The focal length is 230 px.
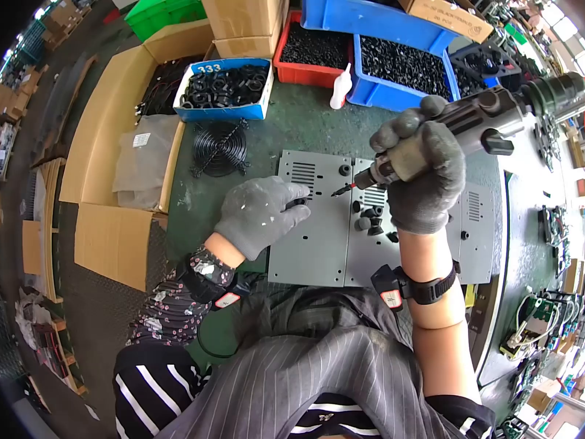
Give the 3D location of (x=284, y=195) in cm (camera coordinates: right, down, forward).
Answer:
(-1.0, -3.0, 27.7)

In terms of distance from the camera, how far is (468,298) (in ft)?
1.364

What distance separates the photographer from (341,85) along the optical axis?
30.4 centimetres

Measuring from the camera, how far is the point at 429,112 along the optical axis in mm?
147

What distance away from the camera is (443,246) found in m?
0.204

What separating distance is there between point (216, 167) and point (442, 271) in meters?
0.349

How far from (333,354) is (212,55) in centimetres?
57.6

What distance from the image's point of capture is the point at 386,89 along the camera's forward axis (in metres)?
0.295

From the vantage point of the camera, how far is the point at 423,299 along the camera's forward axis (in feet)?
0.747

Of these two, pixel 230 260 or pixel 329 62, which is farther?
pixel 329 62

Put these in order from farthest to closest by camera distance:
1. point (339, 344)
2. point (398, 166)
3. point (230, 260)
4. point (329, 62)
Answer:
point (329, 62), point (230, 260), point (339, 344), point (398, 166)

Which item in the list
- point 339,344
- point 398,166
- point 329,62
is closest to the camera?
point 398,166

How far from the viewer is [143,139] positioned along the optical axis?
390mm

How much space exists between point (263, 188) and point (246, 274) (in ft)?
0.922

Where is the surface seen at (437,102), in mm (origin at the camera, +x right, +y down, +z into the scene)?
(121, -101, 142)

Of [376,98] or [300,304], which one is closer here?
[376,98]

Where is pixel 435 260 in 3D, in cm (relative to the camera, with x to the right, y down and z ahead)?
(15.2, 4.3, 20.2)

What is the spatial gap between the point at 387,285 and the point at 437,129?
190mm

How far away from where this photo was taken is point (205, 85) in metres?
0.338

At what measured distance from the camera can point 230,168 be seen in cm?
34.4

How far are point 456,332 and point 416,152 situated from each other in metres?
0.255

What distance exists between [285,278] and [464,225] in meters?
0.351
